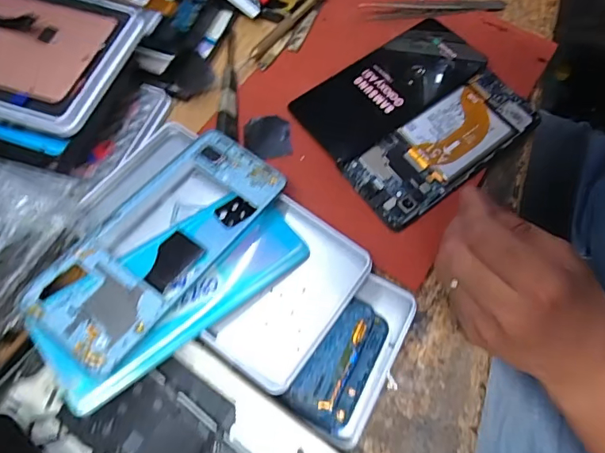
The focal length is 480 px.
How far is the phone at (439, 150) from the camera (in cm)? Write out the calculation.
Edges: (365, 202), (517, 94)
Physical span parallel to the image plane ≈ 14.3 cm
Span in the image = √((517 - 365)² + (202 - 94)²) = 186 px
Depth = focal length · physical span / span in the image = 480 · 14.3 / 186 = 36.9 cm
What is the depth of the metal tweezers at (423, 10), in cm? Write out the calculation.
Edges: (361, 11), (506, 4)
Physical span parallel to the image plane ≈ 13.0 cm
Span in the image = √((506 - 361)² + (11 - 4)²) = 145 px
Depth = focal length · physical span / span in the image = 480 · 13.0 / 145 = 43.0 cm
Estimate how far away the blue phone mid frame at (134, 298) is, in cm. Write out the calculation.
Edges: (241, 147), (55, 343)
Physical span parallel to the image plane ≈ 17.1 cm
Span in the image = √((241 - 55)² + (343 - 147)²) = 270 px
Depth = focal length · physical span / span in the image = 480 · 17.1 / 270 = 30.4 cm
